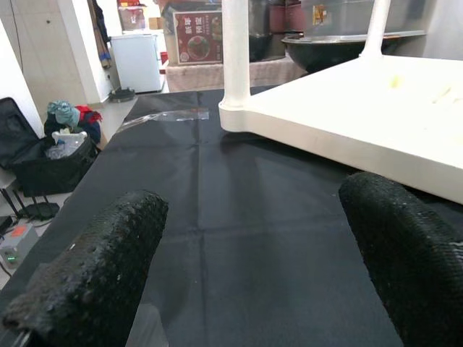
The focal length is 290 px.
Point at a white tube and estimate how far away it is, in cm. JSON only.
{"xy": [234, 97], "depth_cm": 41.8}
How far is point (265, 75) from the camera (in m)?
1.153
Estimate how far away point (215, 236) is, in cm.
24.4
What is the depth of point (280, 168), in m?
0.345
